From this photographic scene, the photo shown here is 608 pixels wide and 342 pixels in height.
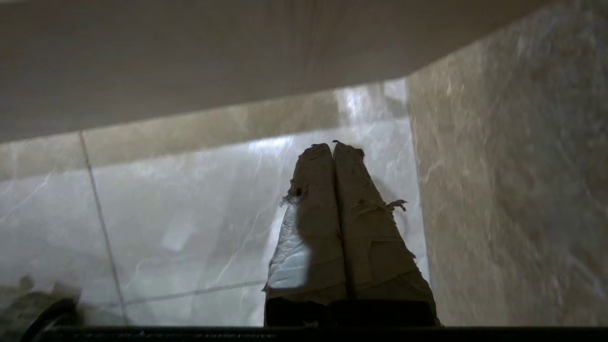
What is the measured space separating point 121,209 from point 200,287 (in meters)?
0.200

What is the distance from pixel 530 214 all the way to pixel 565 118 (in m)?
0.094

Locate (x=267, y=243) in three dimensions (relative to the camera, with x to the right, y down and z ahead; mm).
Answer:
(-71, 131, 558)

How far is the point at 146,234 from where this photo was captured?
0.552 meters

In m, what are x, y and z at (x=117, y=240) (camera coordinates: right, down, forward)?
(-0.344, 0.125, 0.553)

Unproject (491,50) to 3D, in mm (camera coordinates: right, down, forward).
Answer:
(167, -109, 275)

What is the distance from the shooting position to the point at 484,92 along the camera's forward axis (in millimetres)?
298

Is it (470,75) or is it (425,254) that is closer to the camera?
(470,75)

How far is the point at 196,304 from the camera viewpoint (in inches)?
22.31

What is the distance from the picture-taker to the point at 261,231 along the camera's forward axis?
0.555m

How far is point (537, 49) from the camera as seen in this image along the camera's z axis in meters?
0.223

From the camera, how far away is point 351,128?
1.753 ft

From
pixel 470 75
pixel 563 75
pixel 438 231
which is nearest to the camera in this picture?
pixel 563 75

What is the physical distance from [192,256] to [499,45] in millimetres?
545

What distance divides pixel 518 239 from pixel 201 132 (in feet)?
1.549

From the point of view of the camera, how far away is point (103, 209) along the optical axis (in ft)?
1.792

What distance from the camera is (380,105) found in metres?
0.530

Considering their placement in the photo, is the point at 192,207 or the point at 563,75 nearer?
the point at 563,75

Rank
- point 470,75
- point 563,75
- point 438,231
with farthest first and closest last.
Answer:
point 438,231
point 470,75
point 563,75

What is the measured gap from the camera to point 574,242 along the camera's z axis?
22.6 centimetres

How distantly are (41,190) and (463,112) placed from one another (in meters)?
0.686

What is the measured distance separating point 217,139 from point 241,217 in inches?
5.70

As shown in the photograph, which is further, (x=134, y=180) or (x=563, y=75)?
(x=134, y=180)
